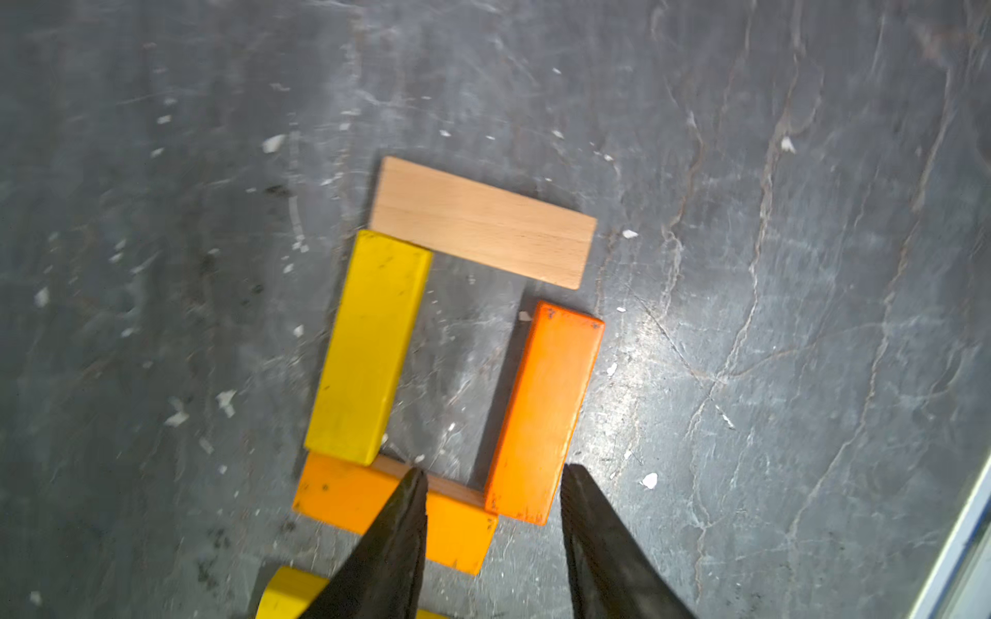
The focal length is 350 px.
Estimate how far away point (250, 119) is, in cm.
14.8
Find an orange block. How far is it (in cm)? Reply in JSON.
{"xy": [542, 412], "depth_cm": 14.7}
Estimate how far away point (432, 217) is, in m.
0.139
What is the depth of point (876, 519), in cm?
17.1
